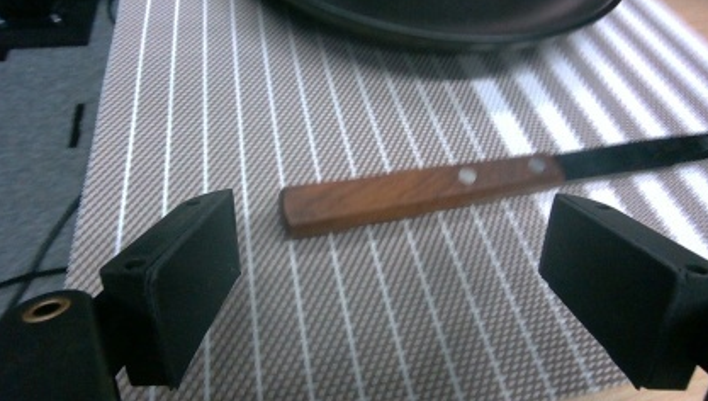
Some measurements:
range to the knife at column 471, row 182: 0.131 meters.
the surface at column 44, row 109 camera depth: 0.980 meters.
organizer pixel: Not found.
estimated depth of the surface at column 659, row 16: 0.213 meters.
